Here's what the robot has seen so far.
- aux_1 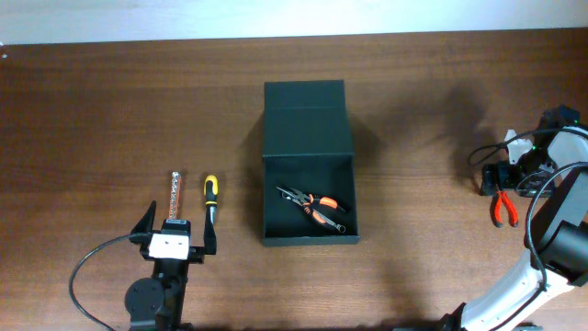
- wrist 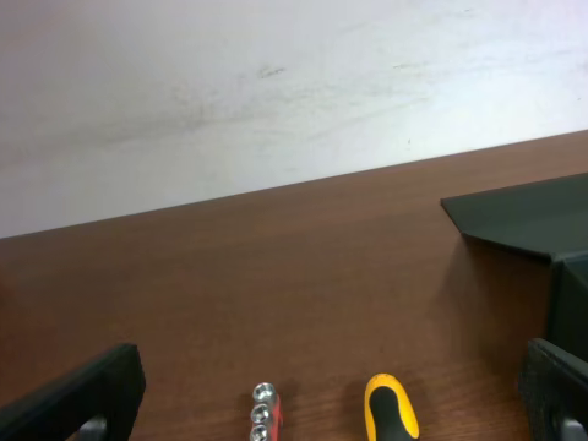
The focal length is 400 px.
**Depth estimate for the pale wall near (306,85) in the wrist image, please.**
Roughly 0.565 m.

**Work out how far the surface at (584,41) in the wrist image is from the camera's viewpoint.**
It's about 0.526 m away.

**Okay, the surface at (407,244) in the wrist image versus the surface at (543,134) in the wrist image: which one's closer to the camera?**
The surface at (407,244) in the wrist image is closer to the camera.

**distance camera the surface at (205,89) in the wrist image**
It's about 0.571 m away.

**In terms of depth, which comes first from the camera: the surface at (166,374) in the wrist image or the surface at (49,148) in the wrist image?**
The surface at (166,374) in the wrist image is the nearer one.

